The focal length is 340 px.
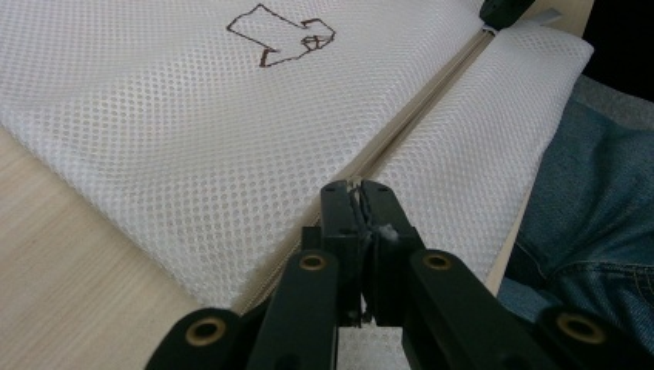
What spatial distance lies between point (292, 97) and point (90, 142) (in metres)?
0.104

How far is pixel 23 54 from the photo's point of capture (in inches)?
7.15

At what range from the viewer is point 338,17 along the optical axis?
0.238m

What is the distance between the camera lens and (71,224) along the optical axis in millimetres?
145

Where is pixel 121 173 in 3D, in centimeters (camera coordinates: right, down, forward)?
(-9.6, -0.5, 15.5)

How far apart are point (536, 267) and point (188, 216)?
11.51 inches

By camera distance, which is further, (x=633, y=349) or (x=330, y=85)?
(x=330, y=85)

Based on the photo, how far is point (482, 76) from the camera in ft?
0.715

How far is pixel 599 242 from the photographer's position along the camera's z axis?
25.9 cm

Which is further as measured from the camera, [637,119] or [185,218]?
[637,119]

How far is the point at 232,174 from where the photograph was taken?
15.8cm

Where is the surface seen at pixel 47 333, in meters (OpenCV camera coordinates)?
(-0.105, 0.056, 0.125)

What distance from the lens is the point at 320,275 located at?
0.224 feet

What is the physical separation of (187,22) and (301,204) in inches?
5.99

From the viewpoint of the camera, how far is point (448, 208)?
0.530 ft

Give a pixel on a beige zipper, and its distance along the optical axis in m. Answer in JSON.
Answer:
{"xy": [417, 116], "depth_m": 0.195}

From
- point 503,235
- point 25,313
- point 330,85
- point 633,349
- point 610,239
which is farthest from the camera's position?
point 610,239

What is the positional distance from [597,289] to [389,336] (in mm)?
213
